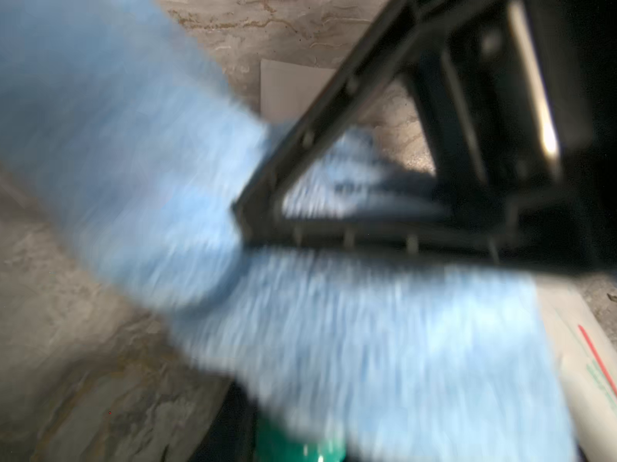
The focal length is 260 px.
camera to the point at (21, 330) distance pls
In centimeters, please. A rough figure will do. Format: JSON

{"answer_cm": 8}

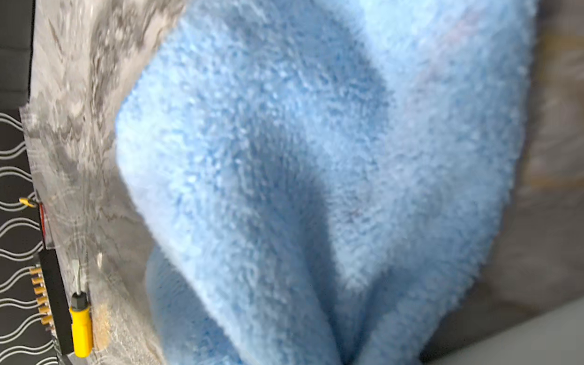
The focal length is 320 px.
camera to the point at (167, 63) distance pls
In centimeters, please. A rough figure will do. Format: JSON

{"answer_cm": 8}

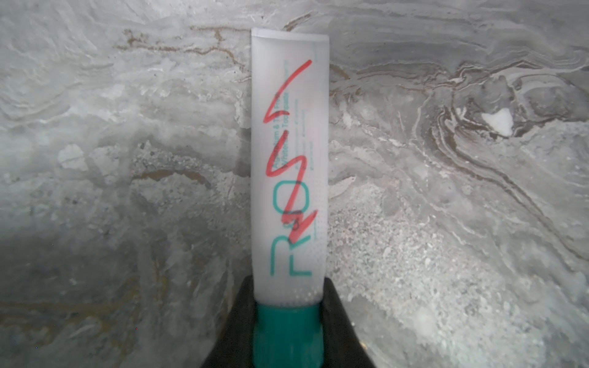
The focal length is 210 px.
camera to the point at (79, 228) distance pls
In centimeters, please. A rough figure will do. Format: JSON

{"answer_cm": 10}

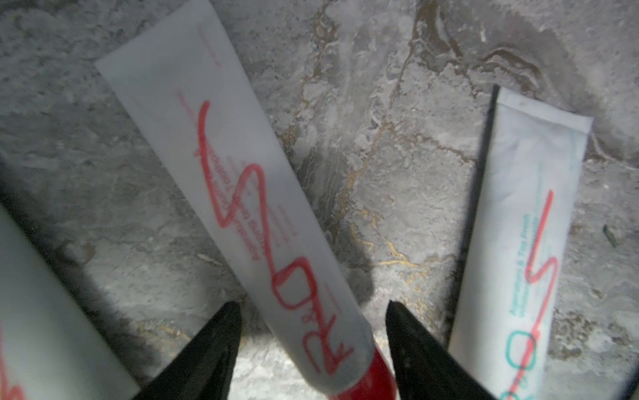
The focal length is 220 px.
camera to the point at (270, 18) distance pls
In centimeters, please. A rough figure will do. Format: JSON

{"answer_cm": 9}

